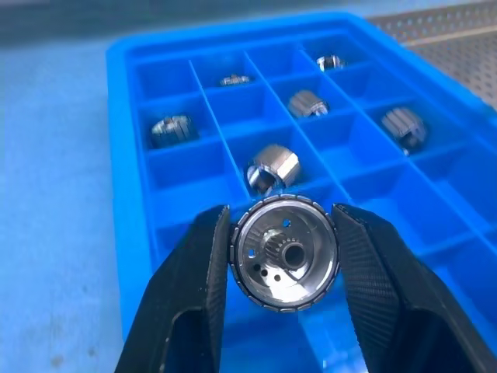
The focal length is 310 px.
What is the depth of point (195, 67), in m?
0.274
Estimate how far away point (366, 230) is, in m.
0.080
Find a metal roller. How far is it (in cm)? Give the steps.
Location: (286, 253)
Edge pixels: (284, 195), (284, 311)
Apparent size = 311 - 195 = 116 px
Actual size ~ 3.9 cm
Distance = focal length * actual size / apparent size = 310 * 3.9 / 116 = 10.4 cm
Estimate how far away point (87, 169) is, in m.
0.244
